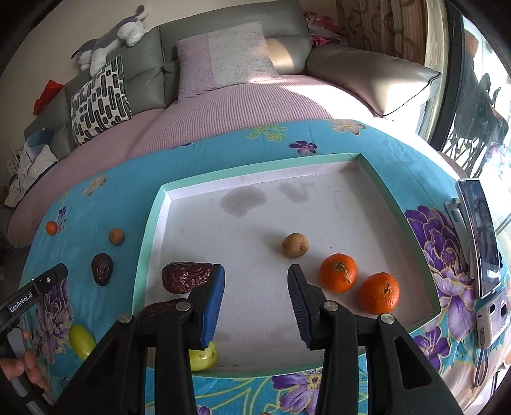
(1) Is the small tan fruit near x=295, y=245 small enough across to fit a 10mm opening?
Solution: nope
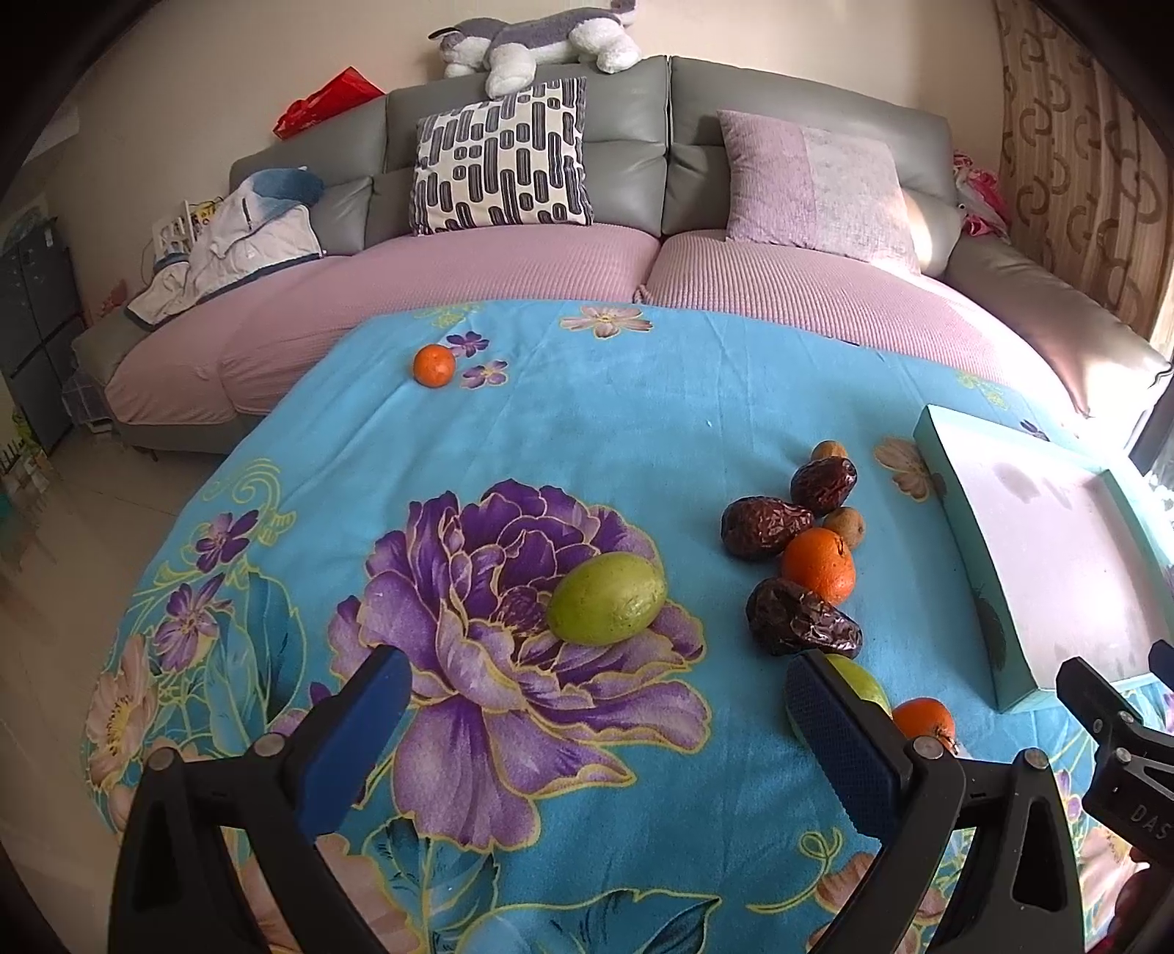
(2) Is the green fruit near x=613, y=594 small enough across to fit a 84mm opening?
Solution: yep
